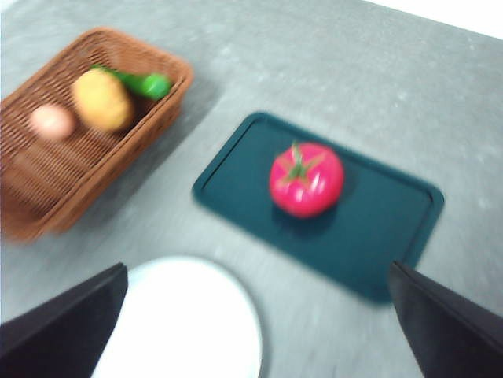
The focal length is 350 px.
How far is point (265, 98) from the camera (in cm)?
50.2
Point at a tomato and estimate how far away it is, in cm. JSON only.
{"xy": [306, 180], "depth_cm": 35.9}
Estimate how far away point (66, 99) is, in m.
0.498
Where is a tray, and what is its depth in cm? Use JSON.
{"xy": [376, 228], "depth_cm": 39.6}
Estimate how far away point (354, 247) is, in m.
0.388
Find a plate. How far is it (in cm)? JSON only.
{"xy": [189, 322], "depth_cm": 36.7}
